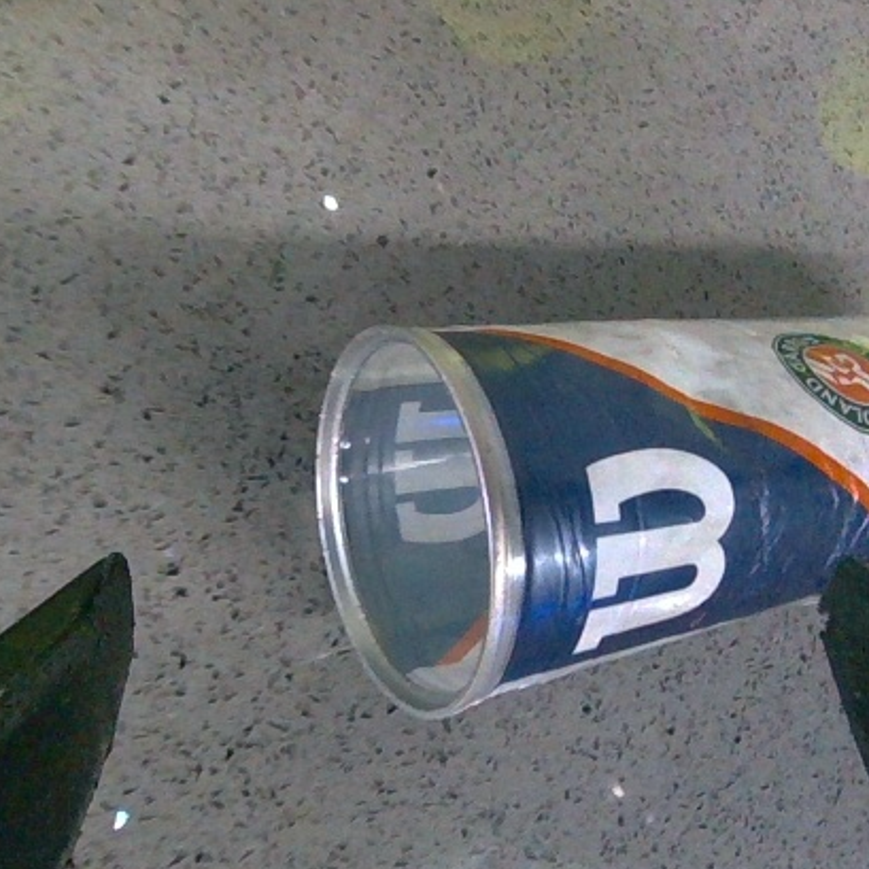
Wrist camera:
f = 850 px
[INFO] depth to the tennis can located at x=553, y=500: 13.6 centimetres
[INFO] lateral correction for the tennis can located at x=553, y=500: right
